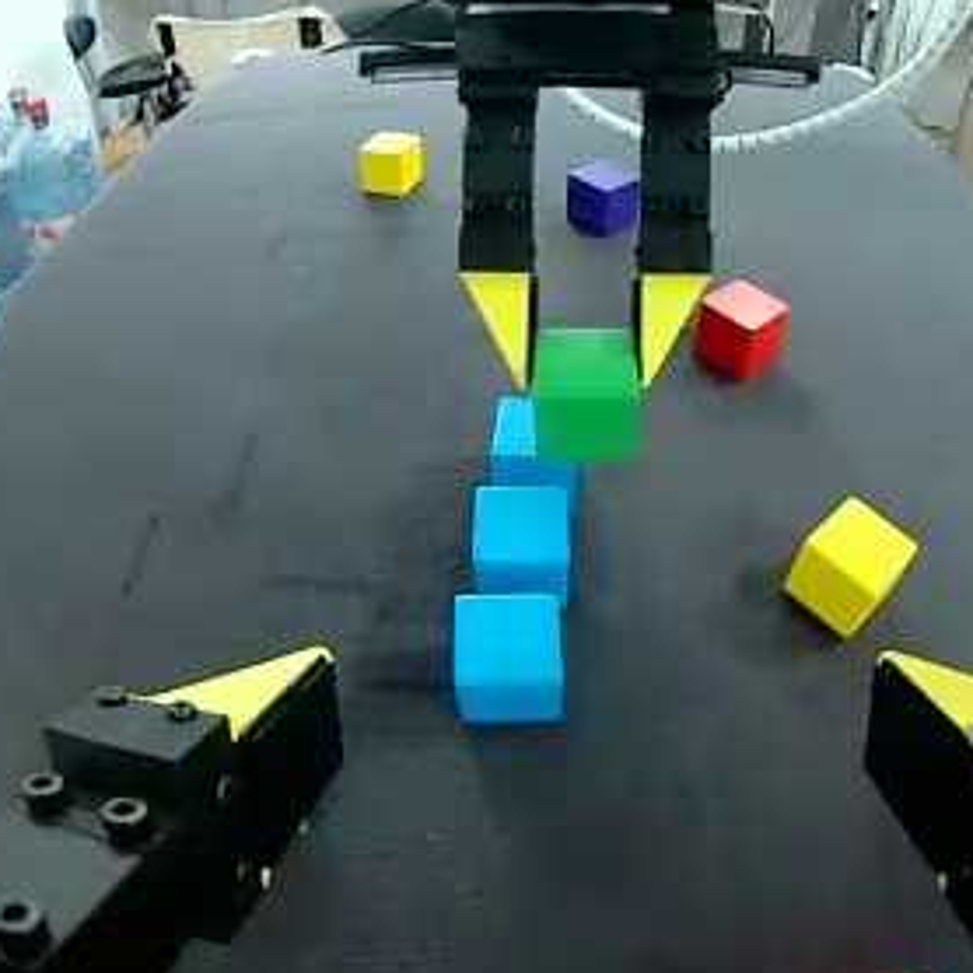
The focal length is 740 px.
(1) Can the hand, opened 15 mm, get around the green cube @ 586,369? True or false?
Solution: False.
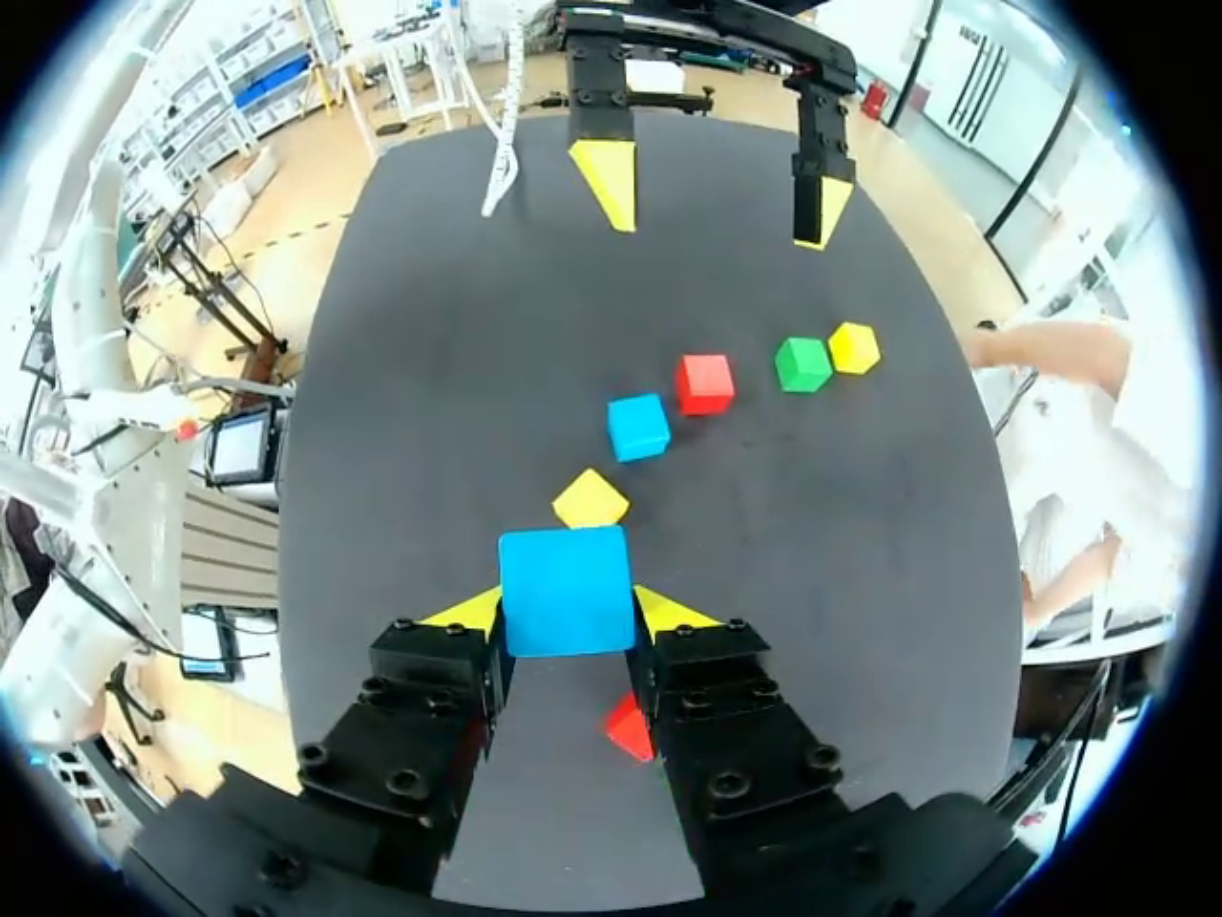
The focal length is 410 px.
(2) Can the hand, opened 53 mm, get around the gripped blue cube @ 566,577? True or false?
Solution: True.
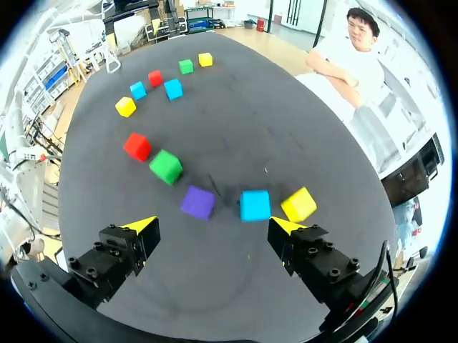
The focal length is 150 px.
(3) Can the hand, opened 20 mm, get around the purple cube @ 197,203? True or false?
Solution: False.
